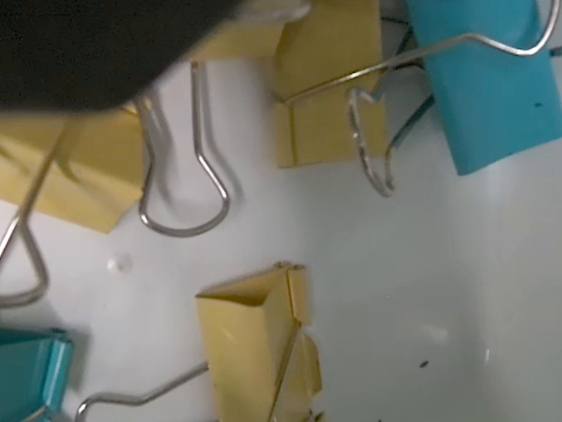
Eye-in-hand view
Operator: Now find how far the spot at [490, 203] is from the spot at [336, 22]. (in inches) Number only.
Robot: 2.7
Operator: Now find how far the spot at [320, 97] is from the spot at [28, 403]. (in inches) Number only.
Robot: 3.4
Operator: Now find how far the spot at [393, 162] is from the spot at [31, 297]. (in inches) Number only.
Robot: 3.7
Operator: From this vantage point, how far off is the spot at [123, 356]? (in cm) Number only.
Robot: 12.3
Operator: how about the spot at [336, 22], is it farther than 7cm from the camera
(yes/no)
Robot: Yes
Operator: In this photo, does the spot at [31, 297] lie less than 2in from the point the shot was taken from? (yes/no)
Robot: No
